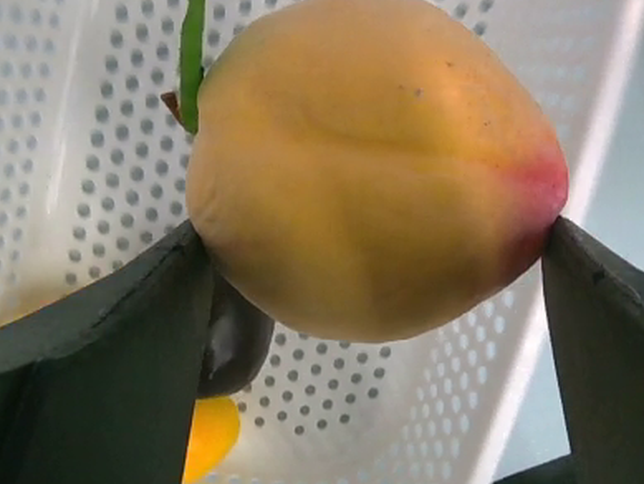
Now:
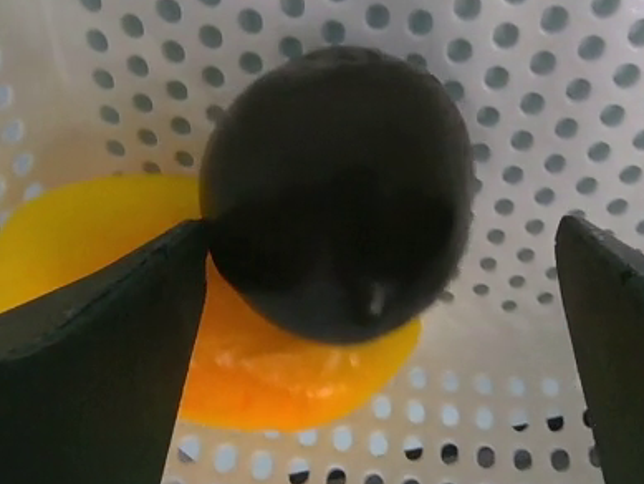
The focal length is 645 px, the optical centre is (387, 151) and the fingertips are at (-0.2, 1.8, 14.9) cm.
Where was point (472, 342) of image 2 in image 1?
[273, 460]
